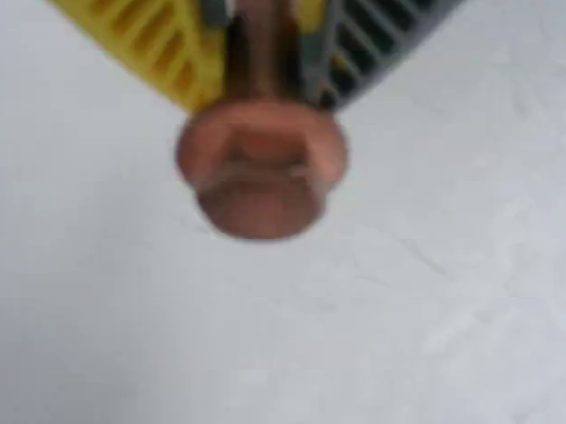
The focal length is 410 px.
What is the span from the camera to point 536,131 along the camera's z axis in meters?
0.201

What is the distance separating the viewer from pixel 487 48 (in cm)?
18.5

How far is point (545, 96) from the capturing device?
0.643ft

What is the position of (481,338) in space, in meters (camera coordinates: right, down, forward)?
(0.109, 0.070, 0.233)

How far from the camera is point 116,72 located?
0.163m

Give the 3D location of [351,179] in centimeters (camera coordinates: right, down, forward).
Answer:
(3.2, -1.5, 19.4)

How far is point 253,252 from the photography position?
199mm

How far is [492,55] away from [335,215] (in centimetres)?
10.0

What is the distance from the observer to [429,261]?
8.36 inches

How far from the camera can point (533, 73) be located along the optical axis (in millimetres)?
192

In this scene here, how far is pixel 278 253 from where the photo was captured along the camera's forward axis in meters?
0.199

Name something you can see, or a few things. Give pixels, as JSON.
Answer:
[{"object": "copper bolt", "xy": [261, 169]}]
